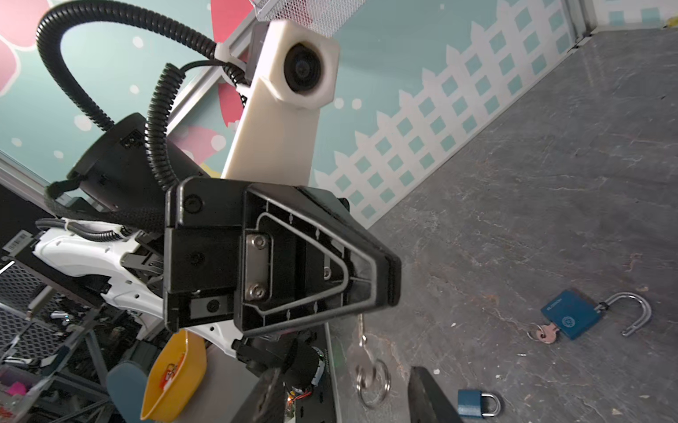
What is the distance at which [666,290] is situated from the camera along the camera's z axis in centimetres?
26.2

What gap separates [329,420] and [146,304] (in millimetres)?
282

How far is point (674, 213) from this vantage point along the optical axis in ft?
0.968

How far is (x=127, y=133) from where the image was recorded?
0.604ft

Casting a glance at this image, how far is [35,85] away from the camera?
21.17 inches

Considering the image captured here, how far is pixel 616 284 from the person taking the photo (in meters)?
0.291

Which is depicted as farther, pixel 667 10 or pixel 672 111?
pixel 667 10

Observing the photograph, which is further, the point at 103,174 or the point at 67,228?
the point at 67,228

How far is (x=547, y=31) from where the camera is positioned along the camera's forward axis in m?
0.618

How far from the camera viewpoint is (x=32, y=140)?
571mm

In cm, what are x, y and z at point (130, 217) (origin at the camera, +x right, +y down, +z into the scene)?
(-13.0, 0.4, 18.8)

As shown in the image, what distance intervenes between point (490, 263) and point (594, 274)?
11.4cm

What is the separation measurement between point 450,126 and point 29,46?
79.2 cm

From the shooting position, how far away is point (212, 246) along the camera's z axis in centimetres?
13.8

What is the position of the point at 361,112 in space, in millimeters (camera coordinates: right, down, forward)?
(48, -197, 635)

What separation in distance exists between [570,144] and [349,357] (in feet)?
1.487

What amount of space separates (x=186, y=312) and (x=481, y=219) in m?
0.440

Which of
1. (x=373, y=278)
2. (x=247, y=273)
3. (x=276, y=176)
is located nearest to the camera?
(x=373, y=278)

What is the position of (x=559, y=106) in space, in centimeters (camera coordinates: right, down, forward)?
(37.7, -16.8, 49.9)

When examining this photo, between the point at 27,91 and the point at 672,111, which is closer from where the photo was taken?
the point at 672,111

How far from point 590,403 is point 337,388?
311mm

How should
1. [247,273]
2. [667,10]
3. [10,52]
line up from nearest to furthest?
[247,273]
[667,10]
[10,52]

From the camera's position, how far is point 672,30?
1.447 ft
